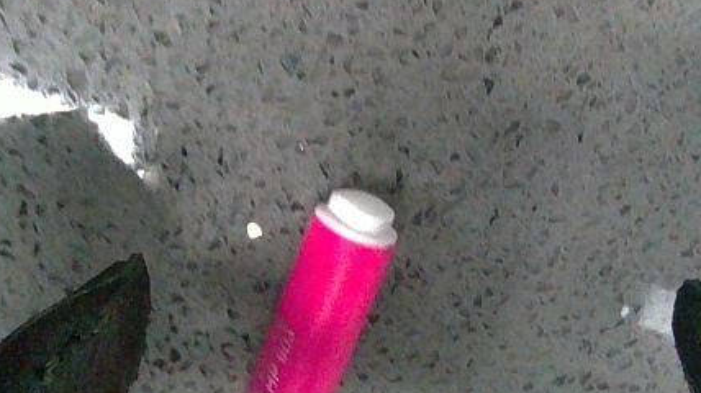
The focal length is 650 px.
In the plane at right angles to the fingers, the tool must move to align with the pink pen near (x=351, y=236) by 0.4 inches left and 0.2 inches up.
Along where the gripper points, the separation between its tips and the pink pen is 0.3 inches.
